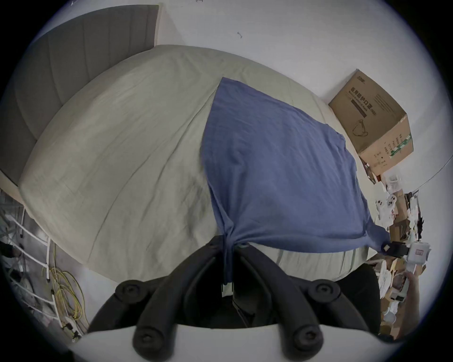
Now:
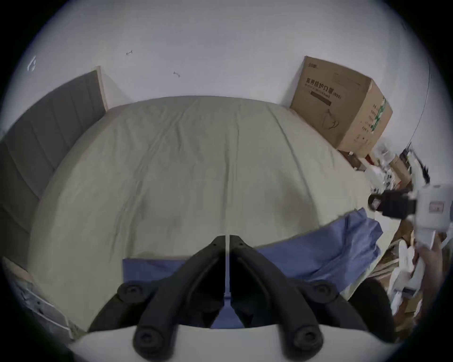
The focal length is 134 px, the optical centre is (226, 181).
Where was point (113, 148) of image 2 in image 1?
[175, 70]
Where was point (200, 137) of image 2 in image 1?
[263, 92]
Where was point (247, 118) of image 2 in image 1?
[297, 96]
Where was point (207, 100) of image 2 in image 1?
[262, 68]
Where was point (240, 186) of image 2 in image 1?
[297, 139]
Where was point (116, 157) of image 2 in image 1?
[180, 77]
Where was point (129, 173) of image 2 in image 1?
[199, 92]
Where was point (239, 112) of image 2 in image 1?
[291, 88]
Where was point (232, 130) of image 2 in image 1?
[287, 99]
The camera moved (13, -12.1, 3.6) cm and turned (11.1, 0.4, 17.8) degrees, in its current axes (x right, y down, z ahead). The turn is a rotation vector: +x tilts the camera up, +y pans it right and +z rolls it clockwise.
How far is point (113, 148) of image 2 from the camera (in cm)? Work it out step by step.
In image 1: (175, 70)
Lens distortion: too large to triangulate
Depth by eye ~ 36.6 cm
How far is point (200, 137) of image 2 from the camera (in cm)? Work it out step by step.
In image 1: (263, 92)
Lens distortion: too large to triangulate
Depth by eye ~ 44.1 cm
